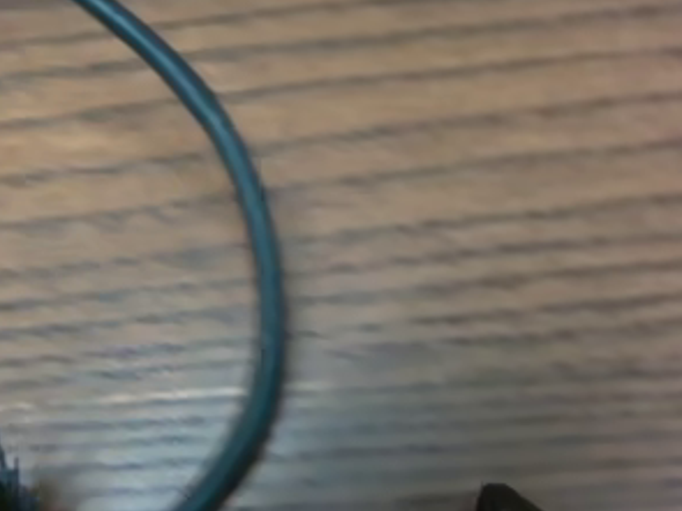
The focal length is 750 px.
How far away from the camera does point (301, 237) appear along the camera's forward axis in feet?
0.407

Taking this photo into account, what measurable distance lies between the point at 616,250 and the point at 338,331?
47 millimetres

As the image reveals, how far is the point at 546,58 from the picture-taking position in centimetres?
14.3

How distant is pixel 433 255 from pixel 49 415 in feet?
0.213

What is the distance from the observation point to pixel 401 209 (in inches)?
5.01

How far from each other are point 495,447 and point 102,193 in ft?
0.246

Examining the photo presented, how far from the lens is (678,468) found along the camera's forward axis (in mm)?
112

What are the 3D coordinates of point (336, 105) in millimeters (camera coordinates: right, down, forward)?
(-1, -27, 136)

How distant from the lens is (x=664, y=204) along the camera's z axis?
131 mm

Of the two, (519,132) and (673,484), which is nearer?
(673,484)

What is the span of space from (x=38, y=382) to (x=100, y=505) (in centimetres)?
2.1

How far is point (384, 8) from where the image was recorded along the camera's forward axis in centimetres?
14.6

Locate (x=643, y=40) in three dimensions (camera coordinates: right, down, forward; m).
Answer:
(0.056, -0.040, 0.146)

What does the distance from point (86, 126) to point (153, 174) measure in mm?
17

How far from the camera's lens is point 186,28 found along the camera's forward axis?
0.142 meters

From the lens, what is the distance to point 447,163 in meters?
0.132

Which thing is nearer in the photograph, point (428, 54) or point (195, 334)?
point (195, 334)

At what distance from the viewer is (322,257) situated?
12.3cm

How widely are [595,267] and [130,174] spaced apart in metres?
0.078

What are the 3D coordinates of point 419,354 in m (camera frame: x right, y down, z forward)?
(0.011, 0.015, 0.117)

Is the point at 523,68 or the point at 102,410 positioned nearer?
the point at 102,410
